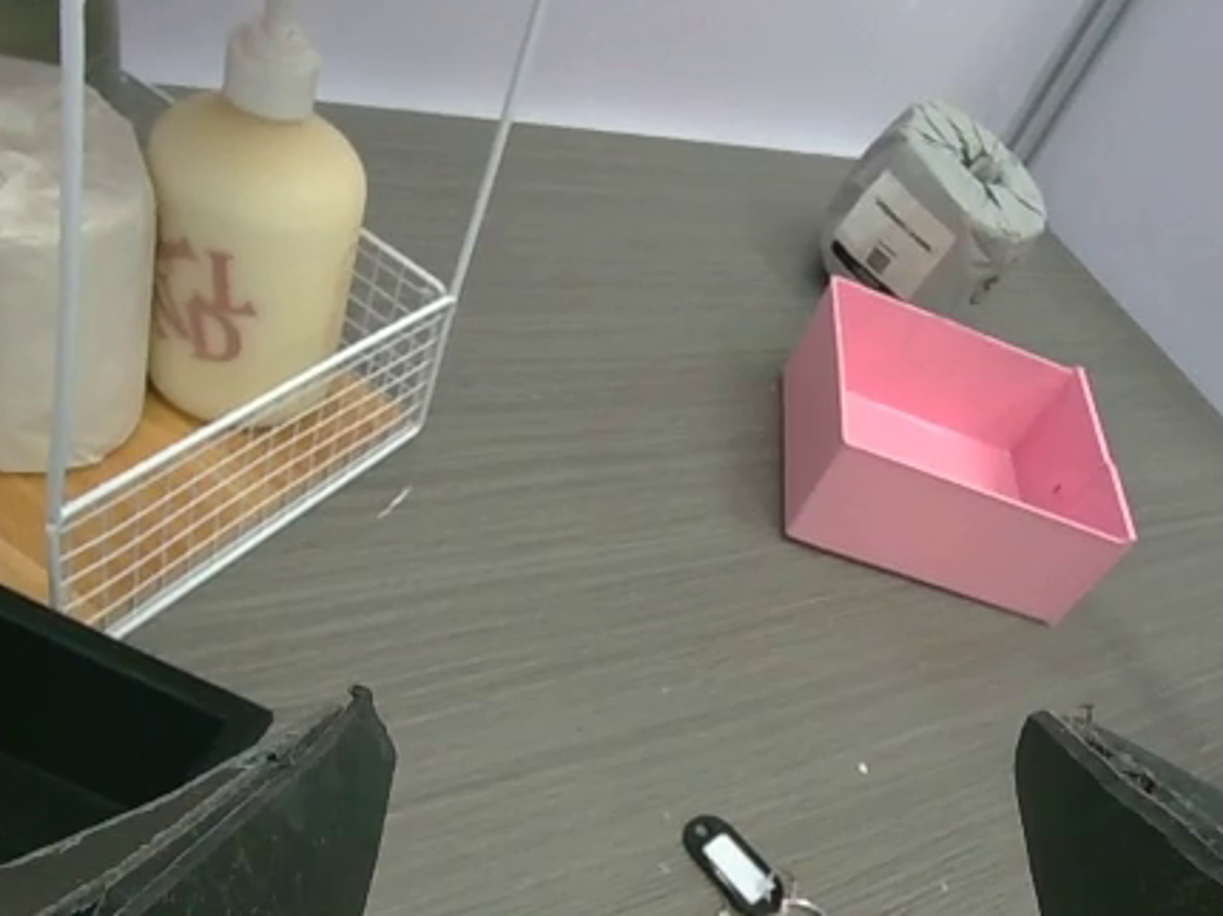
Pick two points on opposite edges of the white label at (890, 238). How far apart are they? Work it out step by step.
True size: about 6.3 cm
Edges: (856, 206), (928, 274)
Size in the image = sqrt((928 - 856)^2 + (274 - 206)^2) = 99 px
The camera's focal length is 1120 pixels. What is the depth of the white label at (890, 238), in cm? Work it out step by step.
Depth = focal length * true size / size in the image = 1120 * 6.3 / 99 = 71.3 cm
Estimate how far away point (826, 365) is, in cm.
58.5
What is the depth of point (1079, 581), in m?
0.590
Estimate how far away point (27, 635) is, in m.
0.313
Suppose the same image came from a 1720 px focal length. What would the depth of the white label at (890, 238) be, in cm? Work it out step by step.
Depth = focal length * true size / size in the image = 1720 * 6.3 / 99 = 109.5 cm
